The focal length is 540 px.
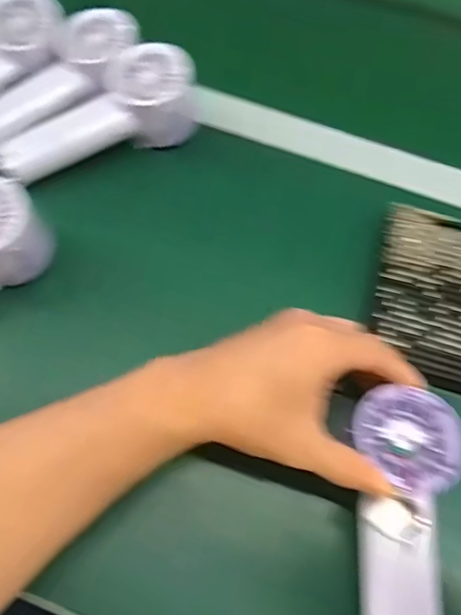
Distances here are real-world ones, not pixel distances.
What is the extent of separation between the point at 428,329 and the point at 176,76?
0.28 meters

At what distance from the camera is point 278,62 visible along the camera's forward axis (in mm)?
547

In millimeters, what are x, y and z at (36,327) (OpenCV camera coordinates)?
(-165, 17, 450)

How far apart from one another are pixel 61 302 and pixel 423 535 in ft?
1.05

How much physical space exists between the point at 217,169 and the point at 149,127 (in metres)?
0.09

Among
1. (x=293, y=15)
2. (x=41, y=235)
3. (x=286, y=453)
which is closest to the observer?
(x=286, y=453)

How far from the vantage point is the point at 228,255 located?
55.9 centimetres

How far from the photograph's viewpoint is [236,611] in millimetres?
376

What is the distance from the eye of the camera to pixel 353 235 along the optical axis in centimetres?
58.4

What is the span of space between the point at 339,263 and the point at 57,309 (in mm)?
305

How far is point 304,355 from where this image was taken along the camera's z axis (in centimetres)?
31.5

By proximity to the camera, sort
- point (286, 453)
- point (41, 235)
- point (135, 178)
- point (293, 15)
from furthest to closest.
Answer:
point (293, 15)
point (135, 178)
point (41, 235)
point (286, 453)

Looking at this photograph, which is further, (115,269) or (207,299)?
(207,299)

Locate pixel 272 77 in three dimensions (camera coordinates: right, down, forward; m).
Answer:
(0.045, -0.243, 0.554)

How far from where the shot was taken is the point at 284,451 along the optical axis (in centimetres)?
31.8

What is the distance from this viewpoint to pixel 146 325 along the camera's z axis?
1.731 feet

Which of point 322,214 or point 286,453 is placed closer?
point 286,453

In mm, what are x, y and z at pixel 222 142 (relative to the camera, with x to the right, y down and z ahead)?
(-8, -159, 505)

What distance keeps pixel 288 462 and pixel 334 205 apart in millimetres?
328

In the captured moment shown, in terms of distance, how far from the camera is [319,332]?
0.32 metres

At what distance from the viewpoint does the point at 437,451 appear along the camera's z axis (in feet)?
1.15

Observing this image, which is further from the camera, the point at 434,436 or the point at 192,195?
the point at 192,195

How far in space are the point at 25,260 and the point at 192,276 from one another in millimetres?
193
